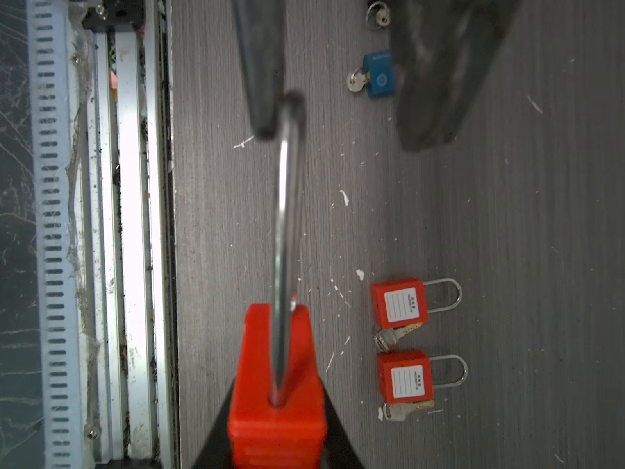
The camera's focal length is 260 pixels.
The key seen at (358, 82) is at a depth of 27.4cm.
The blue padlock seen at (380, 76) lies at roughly 26.9cm from the camera.
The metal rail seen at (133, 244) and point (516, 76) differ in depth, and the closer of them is the metal rail seen at (133, 244).
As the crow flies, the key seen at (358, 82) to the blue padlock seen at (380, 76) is 2.1cm.
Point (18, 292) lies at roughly 22.7cm from the camera.
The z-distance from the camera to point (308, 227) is 27.3cm.
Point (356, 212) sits 28.0cm from the camera.
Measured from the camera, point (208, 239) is 26.0cm away.
